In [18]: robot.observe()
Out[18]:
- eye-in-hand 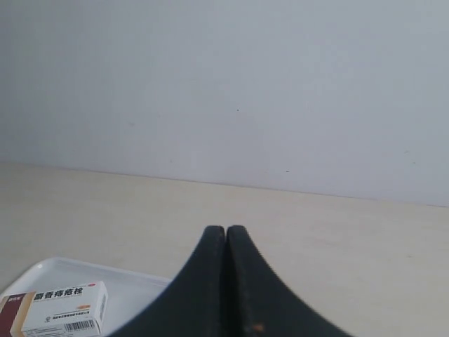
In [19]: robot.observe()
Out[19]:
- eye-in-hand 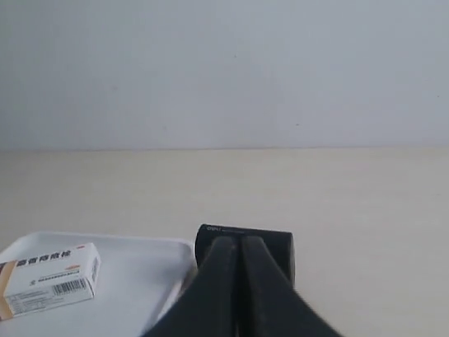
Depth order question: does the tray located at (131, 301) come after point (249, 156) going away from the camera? No
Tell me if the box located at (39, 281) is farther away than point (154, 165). No
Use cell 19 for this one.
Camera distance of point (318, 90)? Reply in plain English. Point (318, 90) appears at a camera distance of 632 mm.
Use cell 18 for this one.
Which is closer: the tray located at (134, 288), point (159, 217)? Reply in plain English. Measured from the camera, the closer of the tray located at (134, 288) and point (159, 217) is the tray located at (134, 288).
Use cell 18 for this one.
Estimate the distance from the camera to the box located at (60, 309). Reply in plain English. The picture puts the box located at (60, 309) at a depth of 428 mm.
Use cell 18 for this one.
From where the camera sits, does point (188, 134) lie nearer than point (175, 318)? No
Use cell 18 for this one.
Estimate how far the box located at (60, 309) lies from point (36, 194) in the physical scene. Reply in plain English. Taking depth into account, point (36, 194) and the box located at (60, 309) are 404 mm apart.
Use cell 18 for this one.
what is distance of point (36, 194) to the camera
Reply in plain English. In camera coordinates, point (36, 194) has a depth of 759 mm.
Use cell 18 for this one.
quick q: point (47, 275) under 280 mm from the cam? No
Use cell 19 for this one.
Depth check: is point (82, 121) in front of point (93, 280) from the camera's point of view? No
